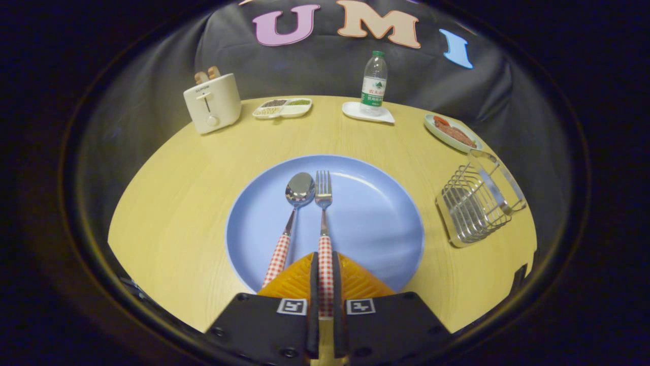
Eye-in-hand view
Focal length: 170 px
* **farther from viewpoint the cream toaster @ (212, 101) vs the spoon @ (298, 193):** the cream toaster
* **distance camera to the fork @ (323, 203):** 20.4 cm
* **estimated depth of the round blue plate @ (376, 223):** 18.7 cm
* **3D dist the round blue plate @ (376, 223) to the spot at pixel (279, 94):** 70.6 cm
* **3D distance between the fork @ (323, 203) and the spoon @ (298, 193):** 3.4 cm
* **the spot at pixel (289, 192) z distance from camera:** 20.6 cm
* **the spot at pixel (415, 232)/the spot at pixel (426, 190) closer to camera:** the spot at pixel (415, 232)
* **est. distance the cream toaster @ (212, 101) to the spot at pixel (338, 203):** 38.7 cm
